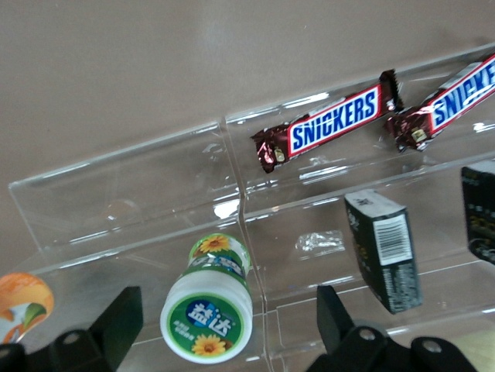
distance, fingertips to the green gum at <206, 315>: 3 cm
